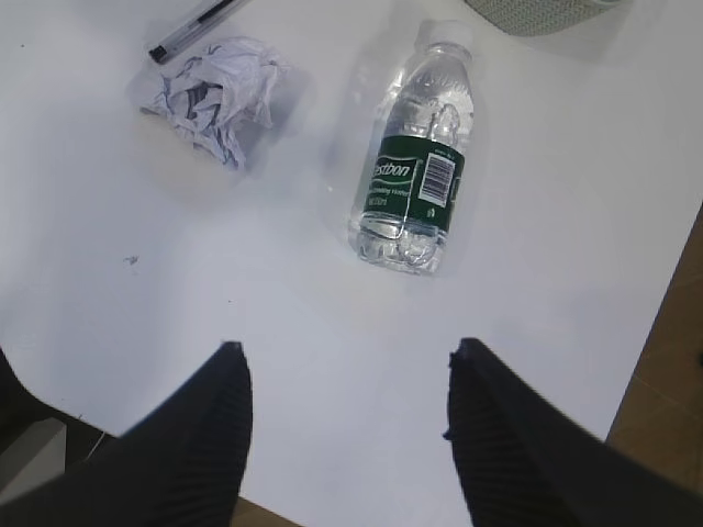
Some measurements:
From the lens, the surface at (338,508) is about 14.8 inches away.
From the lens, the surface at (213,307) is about 14.1 inches away.
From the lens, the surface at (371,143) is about 15.7 inches away.
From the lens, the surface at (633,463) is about 2.9 inches away.
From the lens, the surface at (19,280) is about 12.8 inches away.
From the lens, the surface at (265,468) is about 14.2 inches away.
